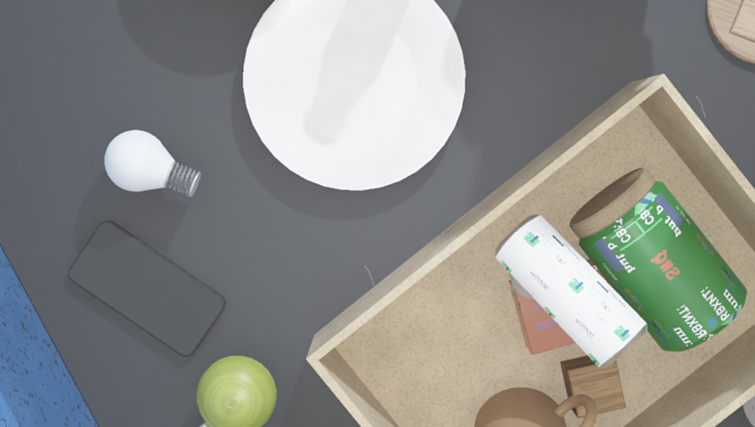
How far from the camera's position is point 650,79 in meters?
0.917

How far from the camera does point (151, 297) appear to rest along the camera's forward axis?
3.325 feet

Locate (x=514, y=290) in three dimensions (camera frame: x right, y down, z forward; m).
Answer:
(0.125, 0.070, 0.982)

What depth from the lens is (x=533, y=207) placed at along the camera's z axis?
101.3 centimetres

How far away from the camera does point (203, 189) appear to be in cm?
101.5

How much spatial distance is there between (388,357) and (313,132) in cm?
22.3

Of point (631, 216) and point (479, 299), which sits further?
point (479, 299)

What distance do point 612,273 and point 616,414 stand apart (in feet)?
0.584

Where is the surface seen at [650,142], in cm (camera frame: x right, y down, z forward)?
(25.6, -6.6, 100.9)

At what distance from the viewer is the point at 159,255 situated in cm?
101.2

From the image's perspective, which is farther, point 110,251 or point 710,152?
point 110,251

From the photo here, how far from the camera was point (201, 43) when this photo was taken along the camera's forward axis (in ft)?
3.304

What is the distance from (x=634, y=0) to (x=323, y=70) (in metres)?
0.297

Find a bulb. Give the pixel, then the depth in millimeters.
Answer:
(146, 165), 962 millimeters

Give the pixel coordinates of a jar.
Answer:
[659,261]

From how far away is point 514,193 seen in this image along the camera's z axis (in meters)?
0.895

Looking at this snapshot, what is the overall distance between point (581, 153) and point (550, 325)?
164 mm

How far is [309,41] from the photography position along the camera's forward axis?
100.3cm
